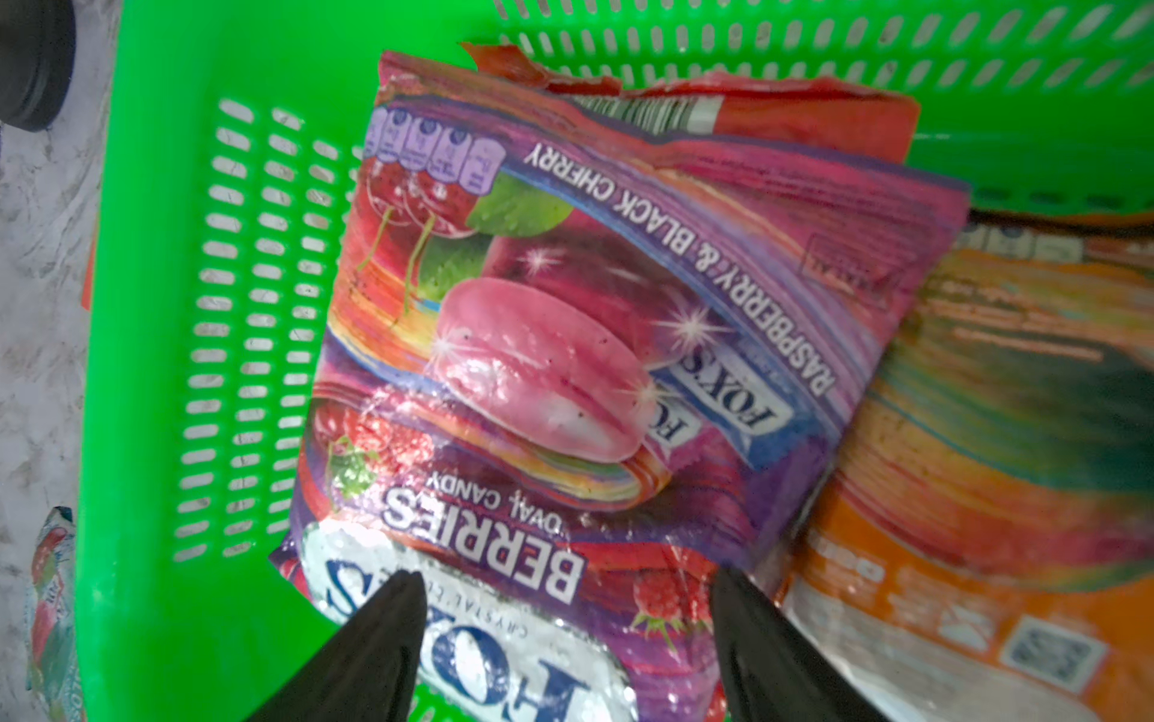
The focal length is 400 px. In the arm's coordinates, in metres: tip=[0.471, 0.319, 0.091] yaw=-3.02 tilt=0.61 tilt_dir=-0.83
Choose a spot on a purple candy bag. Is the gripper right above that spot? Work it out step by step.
Purple candy bag: pixel (561, 313)
Spot straight below the gripper: (571, 590)
Error right in the image ≈ 0.003 m
Error up in the image ≈ 0.059 m
Image right, in the arm's axes = (cos(yaw), sin(yaw)) = (cos(-3.02), sin(-3.02)) = (-0.993, -0.121)
Image up, in the arm's axes = (-sin(yaw), cos(yaw)) = (0.121, -0.993)
Move = error right * image right + error up * image up = 0.003 * (-0.993, -0.121) + 0.059 * (0.121, -0.993) = (0.004, -0.059) m
Target = tip + move = (0.471, 0.319) + (0.004, -0.059) = (0.475, 0.260) m
Distance to move = sqrt(0.004^2 + (-0.059)^2) = 0.059 m
Lined up (within 0.02 m)? 0.059 >= 0.02, so no
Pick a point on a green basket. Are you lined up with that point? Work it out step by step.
Green basket: pixel (156, 313)
Spot straight below the gripper: (571, 590)
Error right in the image ≈ -0.102 m
Error up in the image ≈ 0.062 m
Image right, in the arm's axes = (cos(yaw), sin(yaw)) = (cos(-3.02), sin(-3.02)) = (-0.993, -0.121)
Image up, in the arm's axes = (-sin(yaw), cos(yaw)) = (0.121, -0.993)
Move = error right * image right + error up * image up = -0.102 * (-0.993, -0.121) + 0.062 * (0.121, -0.993) = (0.109, -0.049) m
Target = tip + move = (0.471, 0.319) + (0.109, -0.049) = (0.580, 0.270) m
Distance to move = sqrt(0.109^2 + (-0.049)^2) = 0.120 m
Lined up (within 0.02 m)? 0.120 >= 0.02, so no
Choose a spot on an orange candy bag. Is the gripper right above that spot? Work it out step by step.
Orange candy bag: pixel (999, 437)
Spot straight below the gripper: (571, 590)
Error right in the image ≈ 0.080 m
Error up in the image ≈ 0.039 m
Image right, in the arm's axes = (cos(yaw), sin(yaw)) = (cos(-3.02), sin(-3.02)) = (-0.993, -0.121)
Image up, in the arm's axes = (-sin(yaw), cos(yaw)) = (0.121, -0.993)
Move = error right * image right + error up * image up = 0.080 * (-0.993, -0.121) + 0.039 * (0.121, -0.993) = (-0.075, -0.048) m
Target = tip + move = (0.471, 0.319) + (-0.075, -0.048) = (0.396, 0.271) m
Distance to move = sqrt((-0.075)^2 + (-0.048)^2) = 0.089 m
Lined up (within 0.02 m)? 0.089 >= 0.02, so no
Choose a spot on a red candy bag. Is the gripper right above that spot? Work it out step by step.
Red candy bag: pixel (812, 120)
Spot straight below the gripper: (571, 590)
Error right in the image ≈ 0.051 m
Error up in the image ≈ 0.099 m
Image right, in the arm's axes = (cos(yaw), sin(yaw)) = (cos(-3.02), sin(-3.02)) = (-0.993, -0.121)
Image up, in the arm's axes = (-sin(yaw), cos(yaw)) = (0.121, -0.993)
Move = error right * image right + error up * image up = 0.051 * (-0.993, -0.121) + 0.099 * (0.121, -0.993) = (-0.039, -0.104) m
Target = tip + move = (0.471, 0.319) + (-0.039, -0.104) = (0.432, 0.215) m
Distance to move = sqrt((-0.039)^2 + (-0.104)^2) = 0.111 m
Lined up (within 0.02 m)? 0.111 >= 0.02, so no
